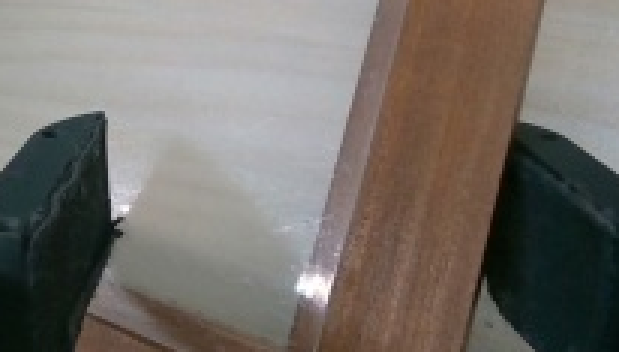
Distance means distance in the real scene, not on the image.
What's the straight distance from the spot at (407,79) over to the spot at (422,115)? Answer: 0.2 inches.
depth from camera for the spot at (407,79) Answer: 3.6 inches.
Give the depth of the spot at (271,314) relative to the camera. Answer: 5.3 inches.
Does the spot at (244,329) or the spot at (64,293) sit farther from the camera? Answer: The spot at (244,329).
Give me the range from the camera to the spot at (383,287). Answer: 3.4 inches.
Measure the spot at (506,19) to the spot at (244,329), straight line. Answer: 3.1 inches.
